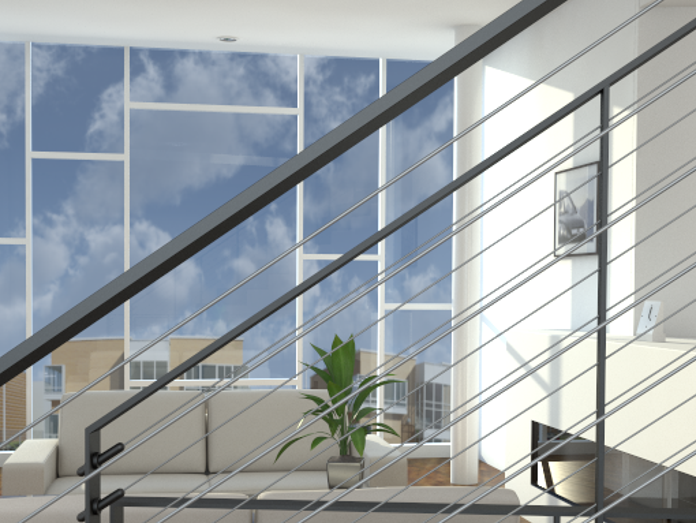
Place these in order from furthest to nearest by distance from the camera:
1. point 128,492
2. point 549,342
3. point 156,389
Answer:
point 549,342 > point 128,492 > point 156,389

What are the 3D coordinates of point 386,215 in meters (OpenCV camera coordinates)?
(0.24, -0.28, 7.35)

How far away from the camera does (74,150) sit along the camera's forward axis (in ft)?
23.1

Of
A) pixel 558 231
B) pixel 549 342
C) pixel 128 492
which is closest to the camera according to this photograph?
pixel 128 492

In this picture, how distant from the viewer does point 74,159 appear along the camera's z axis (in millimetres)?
7043

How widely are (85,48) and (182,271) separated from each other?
138 cm

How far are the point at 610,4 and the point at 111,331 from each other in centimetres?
342

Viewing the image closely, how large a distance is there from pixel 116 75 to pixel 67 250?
1045 mm

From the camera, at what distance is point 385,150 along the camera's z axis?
7.32 m

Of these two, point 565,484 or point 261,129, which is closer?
point 565,484

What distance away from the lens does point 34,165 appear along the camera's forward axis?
7.00 metres

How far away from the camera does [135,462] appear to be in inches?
206

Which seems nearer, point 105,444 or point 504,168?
point 105,444

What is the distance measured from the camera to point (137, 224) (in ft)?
23.3

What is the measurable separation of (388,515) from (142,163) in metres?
4.65

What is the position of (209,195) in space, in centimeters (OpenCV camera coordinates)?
(-81, -38, 717)

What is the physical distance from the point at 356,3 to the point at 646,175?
1748 millimetres

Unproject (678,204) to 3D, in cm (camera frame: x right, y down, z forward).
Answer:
(137, -24, 498)

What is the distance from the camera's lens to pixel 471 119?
6.34m

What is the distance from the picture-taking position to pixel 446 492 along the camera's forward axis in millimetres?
2824

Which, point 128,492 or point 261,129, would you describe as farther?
point 261,129

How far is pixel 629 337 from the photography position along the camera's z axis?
4790 millimetres

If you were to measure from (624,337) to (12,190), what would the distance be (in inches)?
149
